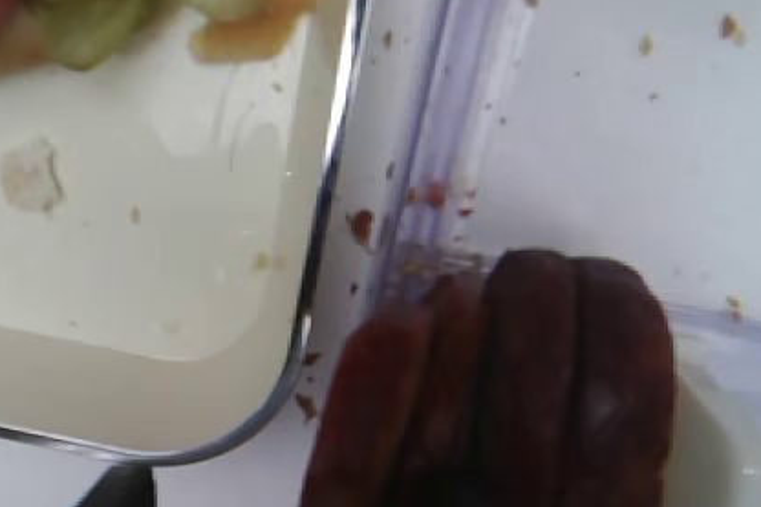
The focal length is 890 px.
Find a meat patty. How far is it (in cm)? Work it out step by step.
Pixel: (383, 363)
Edges: (308, 477), (382, 496)
Size in pixels = sqrt((382 - 308)^2 + (496 - 477)^2) = 76 px
Real size ≈ 1.0 cm
Distance = focal length * real size / size in pixels = 890 * 1.0 / 76 = 11.7 cm
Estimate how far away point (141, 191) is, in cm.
17.2
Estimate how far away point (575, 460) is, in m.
0.120
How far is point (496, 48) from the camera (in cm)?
15.7
